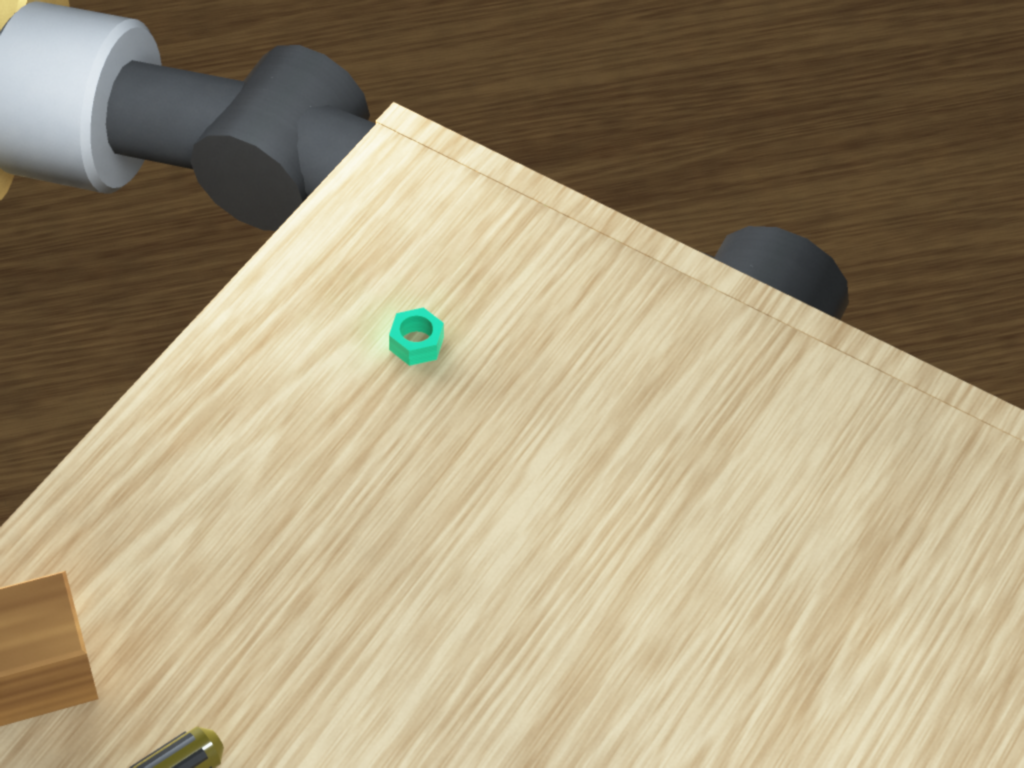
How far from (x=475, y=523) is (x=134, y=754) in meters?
0.100

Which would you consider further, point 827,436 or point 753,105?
point 753,105

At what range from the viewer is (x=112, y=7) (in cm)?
280.7

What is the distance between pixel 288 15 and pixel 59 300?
53.0 centimetres

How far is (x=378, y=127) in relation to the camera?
617mm

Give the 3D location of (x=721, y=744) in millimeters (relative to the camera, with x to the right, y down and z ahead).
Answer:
(48, 83, 504)

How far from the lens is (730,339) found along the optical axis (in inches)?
22.64

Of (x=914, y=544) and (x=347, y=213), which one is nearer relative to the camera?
(x=914, y=544)

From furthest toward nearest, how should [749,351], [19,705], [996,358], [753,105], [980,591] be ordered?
[753,105] → [996,358] → [749,351] → [980,591] → [19,705]

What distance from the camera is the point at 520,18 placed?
9.236 feet

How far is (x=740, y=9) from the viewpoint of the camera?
283.6 centimetres

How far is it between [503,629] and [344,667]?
0.039 m

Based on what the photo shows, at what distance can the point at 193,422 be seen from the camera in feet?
1.818

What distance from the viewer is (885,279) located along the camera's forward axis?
2.571m

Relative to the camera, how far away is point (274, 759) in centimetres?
49.9

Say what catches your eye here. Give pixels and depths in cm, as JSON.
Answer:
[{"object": "nut", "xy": [416, 324], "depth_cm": 57.1}]

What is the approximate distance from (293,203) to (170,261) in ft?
5.583

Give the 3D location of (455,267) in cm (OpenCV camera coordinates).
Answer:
(-1.5, -3.1, 58.7)
